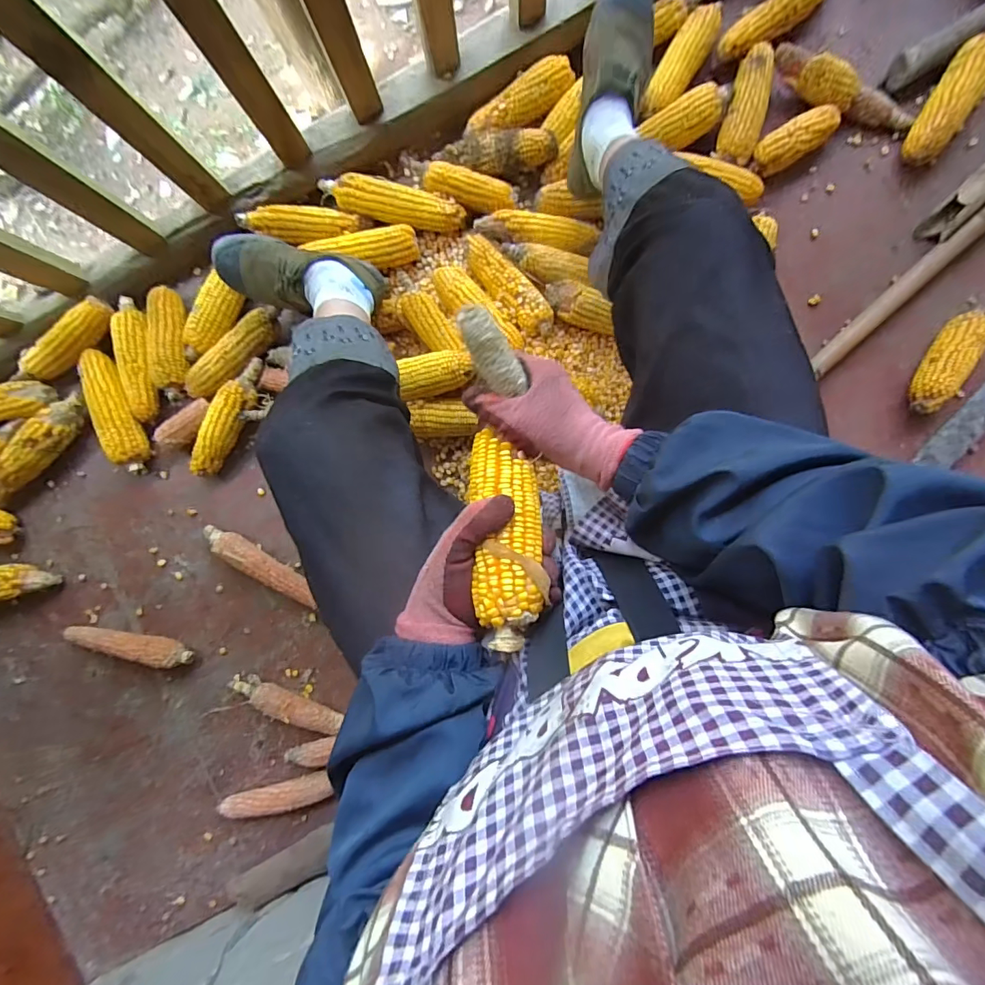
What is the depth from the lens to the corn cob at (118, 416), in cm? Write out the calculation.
Edge pixels: (85, 350), (140, 469)
Physical size across the line of sight ≈ 21.2 cm
Size in pixels = √((140 - 85)² + (469 - 350)²) = 131 px
Focal length ≈ 480 px
Depth = focal length × physical size / size in pixels = 480 × 21.2 / 131 = 77.7 cm
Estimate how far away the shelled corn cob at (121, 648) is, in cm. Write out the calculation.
Edge pixels: (63, 637), (195, 656)
Physical size across the line of sight ≈ 21.5 cm
Size in pixels = √((195 - 63)² + (656 - 637)²) = 133 px
Depth = focal length × physical size / size in pixels = 480 × 21.5 / 133 = 77.6 cm
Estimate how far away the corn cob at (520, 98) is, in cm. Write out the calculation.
Edge pixels: (467, 133), (560, 55)
Physical size across the line of sight ≈ 19.2 cm
Size in pixels = √((560 - 467)² + (133 - 55)²) = 121 px
Depth = focal length × physical size / size in pixels = 480 × 19.2 / 121 = 76.2 cm
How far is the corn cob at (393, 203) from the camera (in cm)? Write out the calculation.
Edge pixels: (319, 182), (465, 224)
Physical size across the line of sight ≈ 24.1 cm
Size in pixels = √((465 - 319)² + (224 - 182)²) = 152 px
Depth = focal length × physical size / size in pixels = 480 × 24.1 / 152 = 76.1 cm
